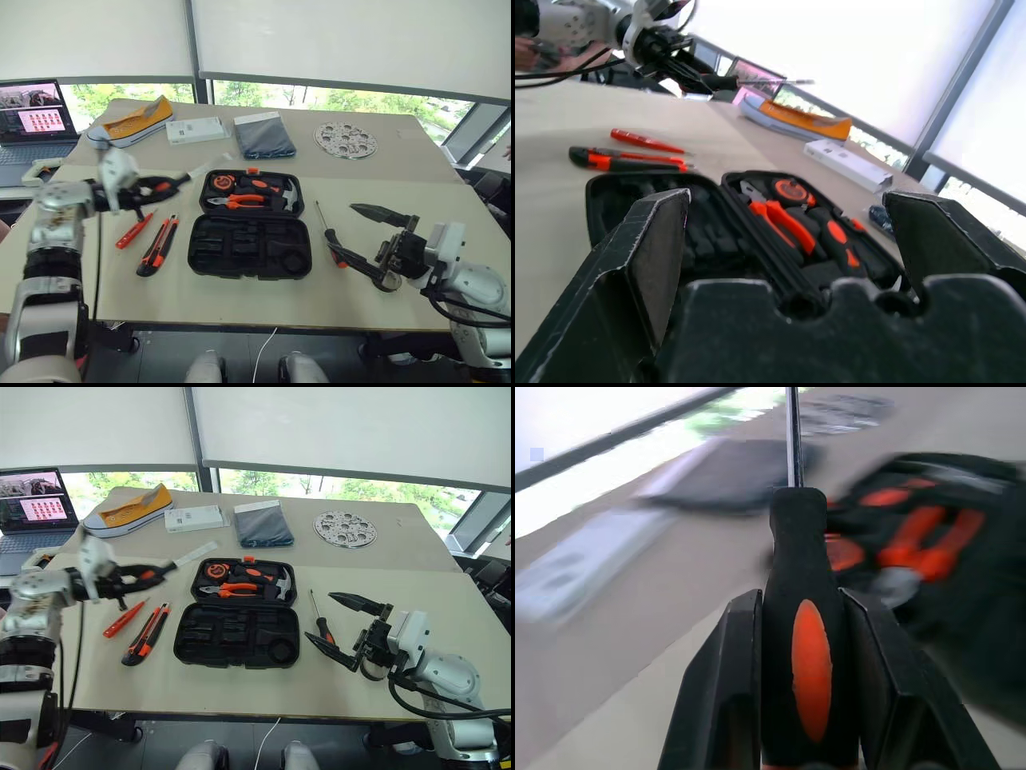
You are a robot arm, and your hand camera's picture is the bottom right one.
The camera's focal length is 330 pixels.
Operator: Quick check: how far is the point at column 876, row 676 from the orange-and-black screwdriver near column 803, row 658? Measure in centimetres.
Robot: Roughly 1.6 cm.
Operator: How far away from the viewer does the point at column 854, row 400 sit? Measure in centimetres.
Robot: Roughly 64.3 cm.
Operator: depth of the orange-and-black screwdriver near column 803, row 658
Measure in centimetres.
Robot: Roughly 7.1 cm.
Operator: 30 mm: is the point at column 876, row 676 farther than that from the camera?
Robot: Yes.
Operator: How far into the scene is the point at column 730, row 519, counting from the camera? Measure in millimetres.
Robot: Roughly 390 mm.
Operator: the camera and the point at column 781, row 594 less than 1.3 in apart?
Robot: No.
